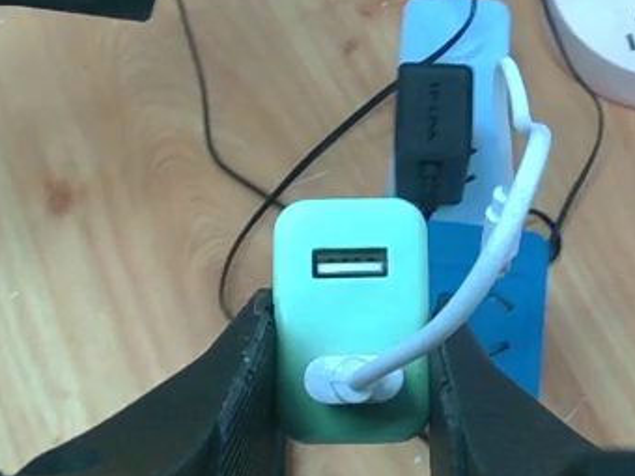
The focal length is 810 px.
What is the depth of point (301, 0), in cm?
36.9
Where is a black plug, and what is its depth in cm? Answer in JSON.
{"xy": [436, 84], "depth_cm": 26.6}
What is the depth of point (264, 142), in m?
0.348
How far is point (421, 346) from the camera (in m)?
0.112
